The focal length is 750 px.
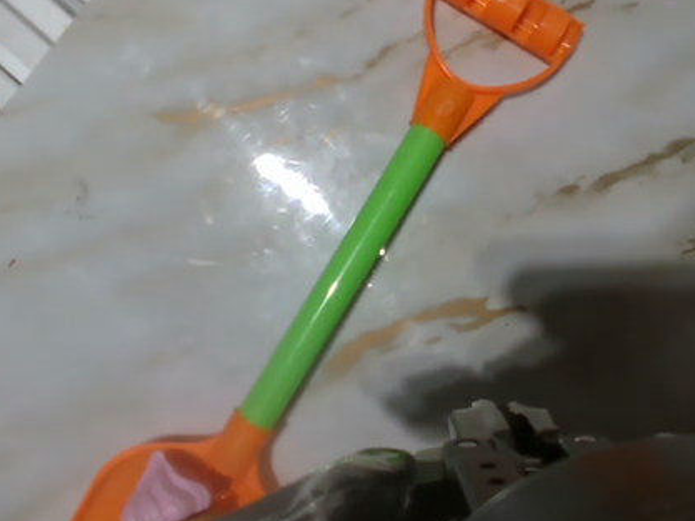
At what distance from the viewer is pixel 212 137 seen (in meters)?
0.392

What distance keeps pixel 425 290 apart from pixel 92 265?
17.4 cm

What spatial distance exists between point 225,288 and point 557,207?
177 millimetres

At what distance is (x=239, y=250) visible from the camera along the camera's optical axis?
0.394m

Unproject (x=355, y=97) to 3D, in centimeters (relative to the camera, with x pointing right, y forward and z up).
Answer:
(0.4, 38.8, 8.4)

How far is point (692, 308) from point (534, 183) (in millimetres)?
103

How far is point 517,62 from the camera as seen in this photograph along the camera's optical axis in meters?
0.383

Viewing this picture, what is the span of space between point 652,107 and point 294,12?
189 mm

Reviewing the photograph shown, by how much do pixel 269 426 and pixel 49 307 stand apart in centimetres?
13.1

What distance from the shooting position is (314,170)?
39.1 centimetres

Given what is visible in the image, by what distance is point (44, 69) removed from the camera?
0.396 meters

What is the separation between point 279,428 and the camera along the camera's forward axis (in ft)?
1.299

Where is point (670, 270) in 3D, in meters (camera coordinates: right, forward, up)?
(0.166, 0.384, -0.005)

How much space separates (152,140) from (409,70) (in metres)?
0.137

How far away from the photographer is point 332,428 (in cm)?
39.5

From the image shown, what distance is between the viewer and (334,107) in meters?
0.389

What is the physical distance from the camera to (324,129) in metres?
0.390

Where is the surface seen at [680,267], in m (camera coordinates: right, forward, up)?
(0.171, 0.383, -0.003)
